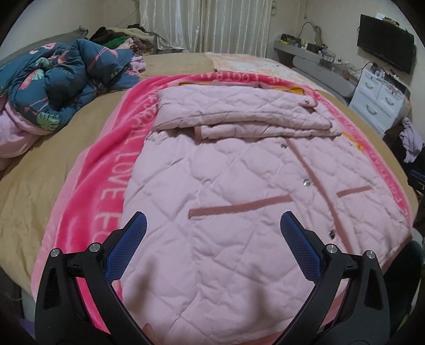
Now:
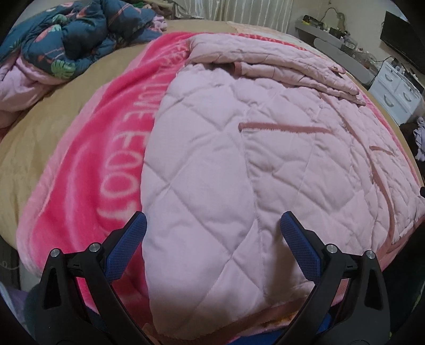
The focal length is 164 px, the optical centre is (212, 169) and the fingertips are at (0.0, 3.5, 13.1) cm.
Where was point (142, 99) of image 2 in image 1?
[115, 172]
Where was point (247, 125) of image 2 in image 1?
[195, 213]
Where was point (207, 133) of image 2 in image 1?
[160, 226]
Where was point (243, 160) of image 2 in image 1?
[189, 246]
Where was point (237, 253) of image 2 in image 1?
[184, 314]
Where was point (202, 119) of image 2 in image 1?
[157, 210]
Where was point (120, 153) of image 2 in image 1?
[101, 233]
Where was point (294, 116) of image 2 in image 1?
[246, 191]
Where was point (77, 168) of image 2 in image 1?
[71, 242]
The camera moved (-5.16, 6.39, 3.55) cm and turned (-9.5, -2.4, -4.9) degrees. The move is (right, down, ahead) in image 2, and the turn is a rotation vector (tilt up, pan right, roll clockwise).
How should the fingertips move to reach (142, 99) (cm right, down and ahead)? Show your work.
Same point in image 1: (115, 172)
Lens distortion: too large to triangulate
Estimated depth: about 23.2 cm
Right of the camera: about -11.4 cm
Down from the camera: about -11.4 cm
From the fingertips = (right, down, depth) - fingertips = (-11.4, -11.4, 23.2) - (0.0, 3.5, 13.1) = (-11.4, -14.9, 10.1) cm
Would the fingertips close on that exact spot? no
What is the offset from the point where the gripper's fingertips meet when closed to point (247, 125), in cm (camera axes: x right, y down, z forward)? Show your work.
Same point in image 1: (195, 213)
Lens distortion: small
Corrected for the turn = (195, 213) rotated by (9.5, 2.4, 4.9) degrees = (200, 184)
Disparity in y = 184 - 125 = 59 px
Pixels from centre = 184 - 169 = 15 px
Depth = (focal length * move down - pixels from centre * move ahead) / disparity = (164 * 6.39 - 15 * 3.55) / 59 = (1047.96 - 53.25) / 59 = 994.71 / 59 = 16.9 cm
Right of the camera: about 3.8 cm
Down from the camera: about -4.7 cm
From the fingertips = (right, down, depth) - fingertips = (3.8, -4.7, 16.9) - (0.0, 3.5, 13.1) = (3.8, -8.2, 3.8) cm
Would the fingertips close on that exact spot? no
